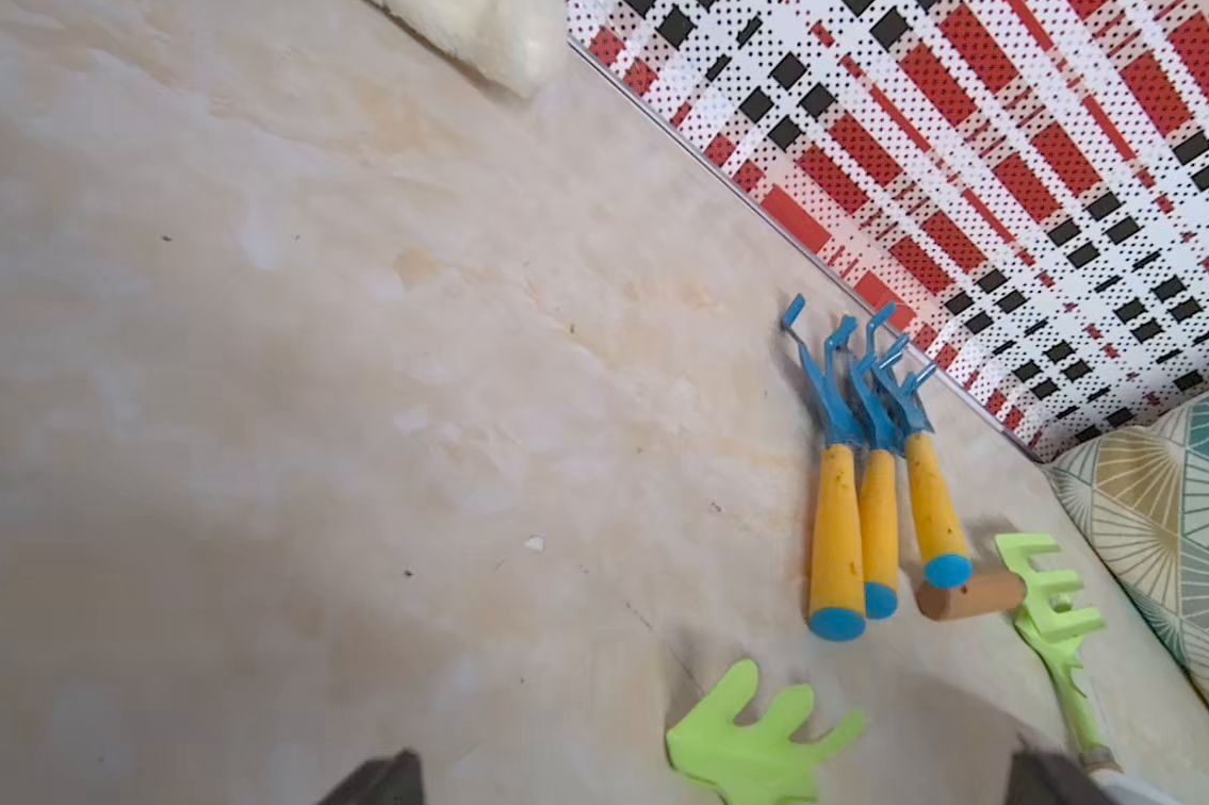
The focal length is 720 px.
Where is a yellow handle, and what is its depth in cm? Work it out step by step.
Pixel: (838, 530)
Edges: (836, 445), (836, 640)
Apparent size = 640 − 445 = 195 px
True size ≈ 10.1 cm
Depth = focal length × true size / apparent size = 720 × 10.1 / 195 = 37.3 cm
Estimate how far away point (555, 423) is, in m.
0.286
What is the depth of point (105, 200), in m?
0.208
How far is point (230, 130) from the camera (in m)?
0.249
